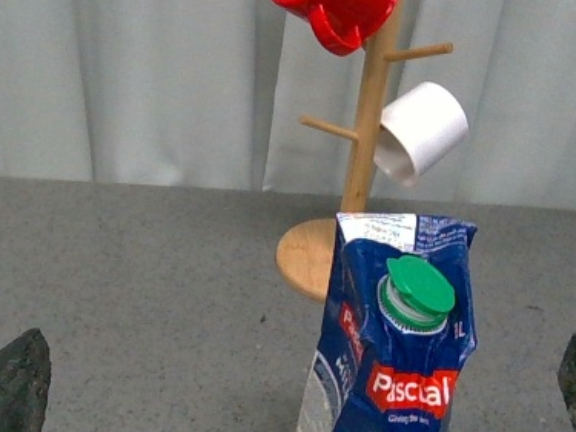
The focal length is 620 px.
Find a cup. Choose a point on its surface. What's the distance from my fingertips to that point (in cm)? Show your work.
Where the fingertips would meet: pixel (305, 353), depth ≈ 10.2 cm
Cup: pixel (423, 123), depth ≈ 51.1 cm
Ahead = object depth - fingertip depth = 51.1 - 10.2 = 40.9 cm
Right of the fingertips ≈ 14.0 cm
Down from the fingertips ≈ -11.7 cm
Straight-line distance = √(ahead² + right² + down²) = √(40.9² + 14.0² + (-11.7)²) = 44.8 cm
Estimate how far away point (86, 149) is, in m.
0.690
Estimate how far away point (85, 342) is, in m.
0.492
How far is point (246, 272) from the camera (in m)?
0.581
